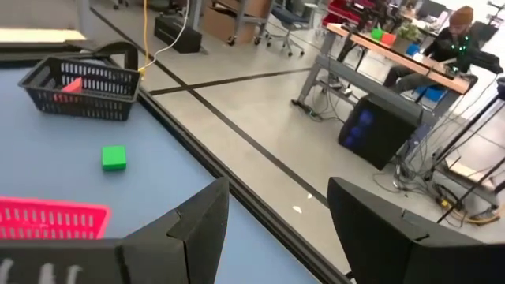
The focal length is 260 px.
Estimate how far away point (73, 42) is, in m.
0.555
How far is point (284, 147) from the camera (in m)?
1.977
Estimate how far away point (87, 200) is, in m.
0.313
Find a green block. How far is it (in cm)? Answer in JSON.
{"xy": [113, 152], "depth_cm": 35.5}
